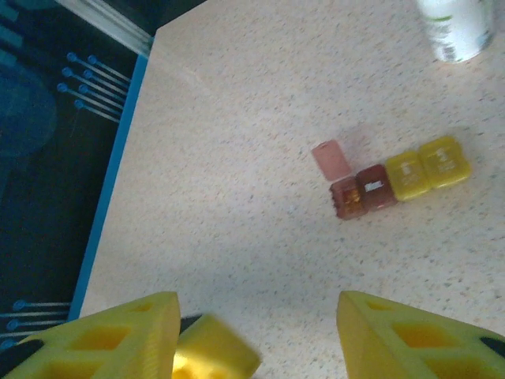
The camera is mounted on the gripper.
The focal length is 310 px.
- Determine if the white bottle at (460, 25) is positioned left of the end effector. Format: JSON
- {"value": false}
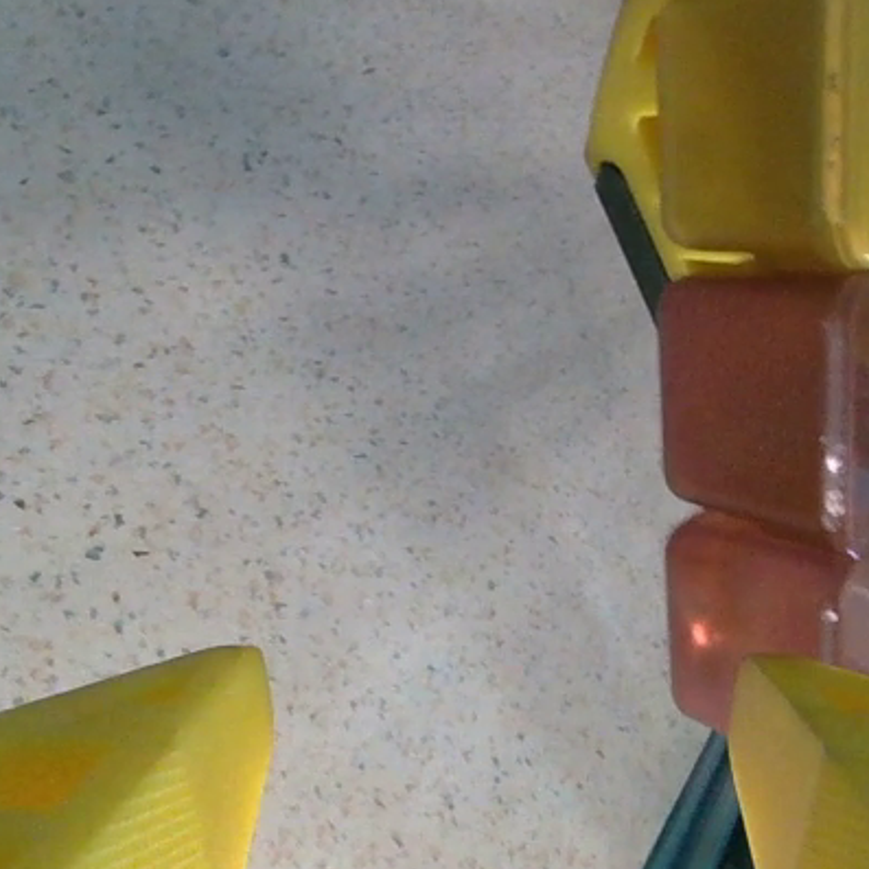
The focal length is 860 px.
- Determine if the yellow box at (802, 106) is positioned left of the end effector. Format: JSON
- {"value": false}
